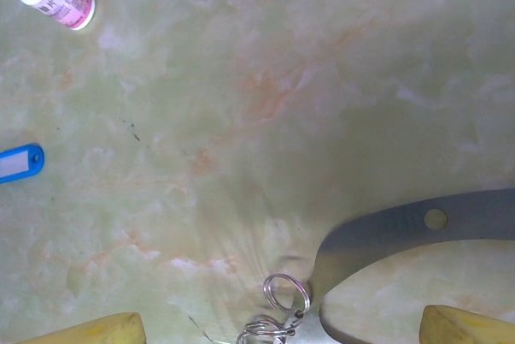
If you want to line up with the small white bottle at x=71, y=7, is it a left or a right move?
Left, judging by the image.

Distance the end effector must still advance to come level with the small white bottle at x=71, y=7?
About 16.1 centimeters along the axis.

